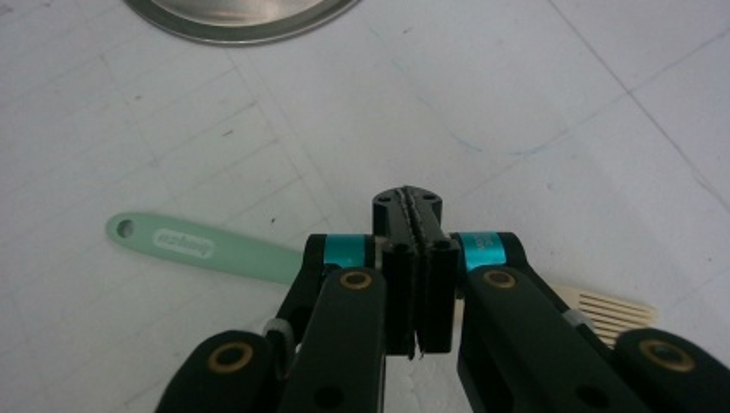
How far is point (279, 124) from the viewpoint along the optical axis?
0.155 metres

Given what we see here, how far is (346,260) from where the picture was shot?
0.074 metres

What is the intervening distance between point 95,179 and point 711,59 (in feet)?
0.846

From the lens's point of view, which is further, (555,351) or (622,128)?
(622,128)

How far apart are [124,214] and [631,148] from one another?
19.9 centimetres

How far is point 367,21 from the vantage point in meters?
0.163

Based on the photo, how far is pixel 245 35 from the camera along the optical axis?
0.527ft

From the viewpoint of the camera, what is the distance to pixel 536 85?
0.504ft

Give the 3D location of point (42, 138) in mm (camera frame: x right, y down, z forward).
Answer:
(-137, -29, 158)

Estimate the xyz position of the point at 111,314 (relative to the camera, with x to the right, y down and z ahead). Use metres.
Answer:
(-0.097, 0.041, 0.142)

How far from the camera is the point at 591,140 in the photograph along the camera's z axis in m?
0.148

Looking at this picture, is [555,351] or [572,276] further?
[572,276]

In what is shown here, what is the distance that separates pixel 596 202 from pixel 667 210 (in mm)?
26

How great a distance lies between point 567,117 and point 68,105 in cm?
21.0

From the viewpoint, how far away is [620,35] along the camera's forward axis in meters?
0.157

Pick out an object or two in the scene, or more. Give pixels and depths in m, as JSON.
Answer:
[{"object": "brush", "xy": [207, 250], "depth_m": 0.138}]

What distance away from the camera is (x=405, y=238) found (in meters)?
0.074

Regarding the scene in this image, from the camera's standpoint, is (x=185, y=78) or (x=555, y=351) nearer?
(x=555, y=351)
